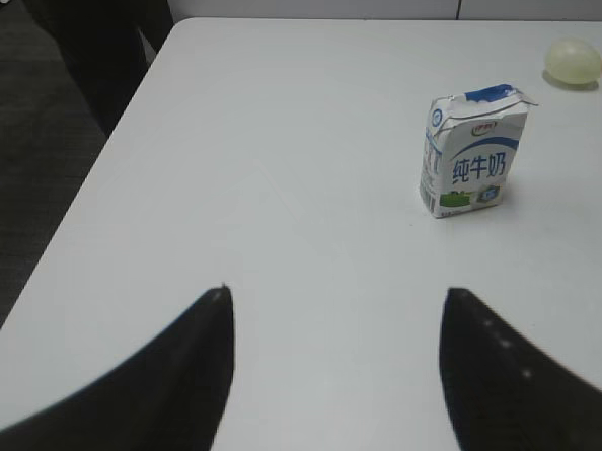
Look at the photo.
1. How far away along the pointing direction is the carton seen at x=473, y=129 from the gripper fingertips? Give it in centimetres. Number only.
27.5
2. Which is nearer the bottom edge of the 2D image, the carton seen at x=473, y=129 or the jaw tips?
the jaw tips
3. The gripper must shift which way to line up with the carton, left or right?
right
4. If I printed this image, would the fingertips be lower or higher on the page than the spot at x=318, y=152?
lower
